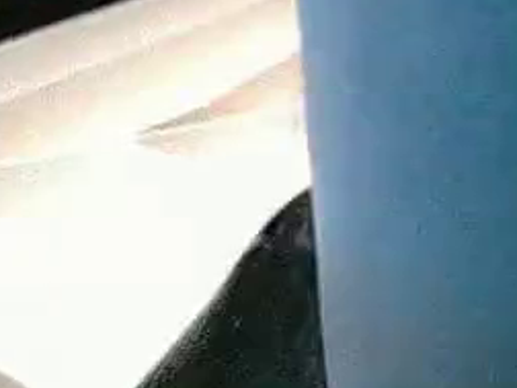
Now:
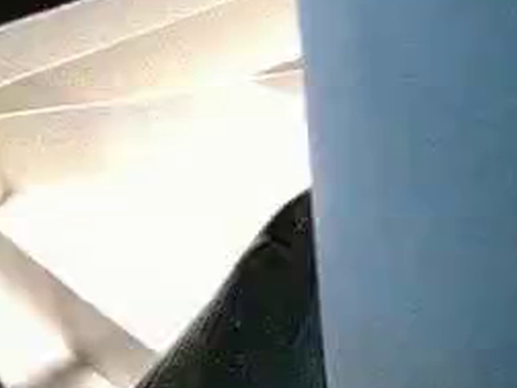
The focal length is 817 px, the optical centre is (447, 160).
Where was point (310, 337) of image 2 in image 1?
on the gripper
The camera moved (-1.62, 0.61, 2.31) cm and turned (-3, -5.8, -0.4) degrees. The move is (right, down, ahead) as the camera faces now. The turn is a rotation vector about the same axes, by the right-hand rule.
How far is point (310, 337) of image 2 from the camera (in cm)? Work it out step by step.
In image 1: it moves with the camera, so can't triangulate
Estimated depth ≈ 7.3 cm
